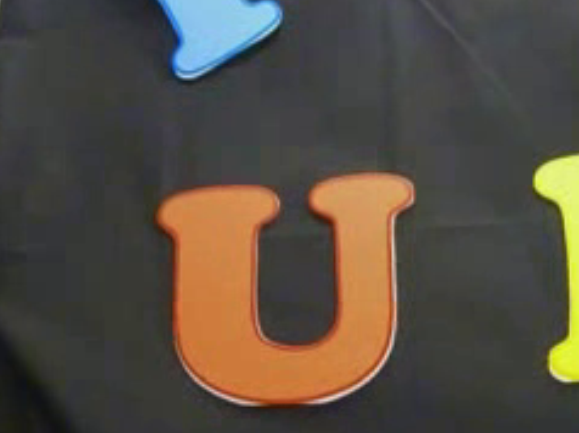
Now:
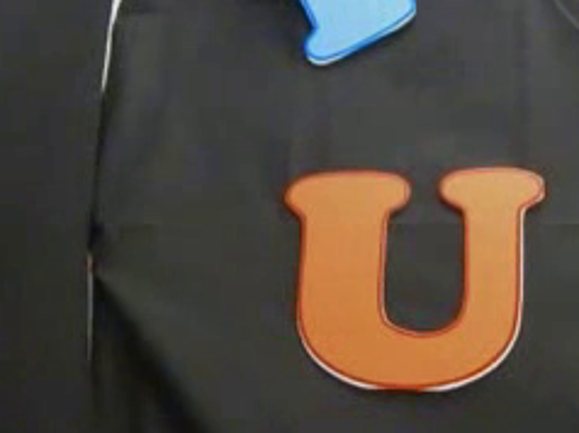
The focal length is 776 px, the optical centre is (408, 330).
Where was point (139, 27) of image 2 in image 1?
[10, 51]
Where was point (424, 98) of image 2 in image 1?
[292, 107]
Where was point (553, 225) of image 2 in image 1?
[425, 228]
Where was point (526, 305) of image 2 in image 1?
[401, 312]
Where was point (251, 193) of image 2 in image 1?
[124, 214]
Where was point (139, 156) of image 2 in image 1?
[14, 182]
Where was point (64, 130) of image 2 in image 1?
out of view
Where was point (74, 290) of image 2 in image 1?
out of view
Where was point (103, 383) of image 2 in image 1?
out of view
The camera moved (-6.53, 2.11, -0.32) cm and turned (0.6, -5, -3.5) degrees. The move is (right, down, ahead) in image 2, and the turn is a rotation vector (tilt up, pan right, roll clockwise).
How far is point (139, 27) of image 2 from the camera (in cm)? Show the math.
Match in image 1: (10, 51)
Lens distortion: too large to triangulate
Depth ≈ 96.9 cm
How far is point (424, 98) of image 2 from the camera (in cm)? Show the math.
Match in image 1: (292, 107)
Lens distortion: too large to triangulate
Depth ≈ 94.0 cm
